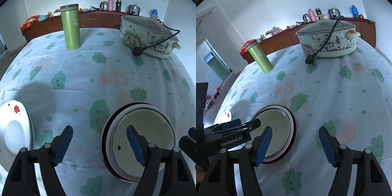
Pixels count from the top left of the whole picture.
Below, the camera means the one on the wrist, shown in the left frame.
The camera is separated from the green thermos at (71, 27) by 24 cm.
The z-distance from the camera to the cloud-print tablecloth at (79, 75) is 25 cm.
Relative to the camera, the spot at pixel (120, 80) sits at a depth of 24 cm.
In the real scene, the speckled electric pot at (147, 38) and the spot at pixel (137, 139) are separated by 34 cm, point to point.
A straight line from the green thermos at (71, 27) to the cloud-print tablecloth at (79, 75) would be 19 cm long.
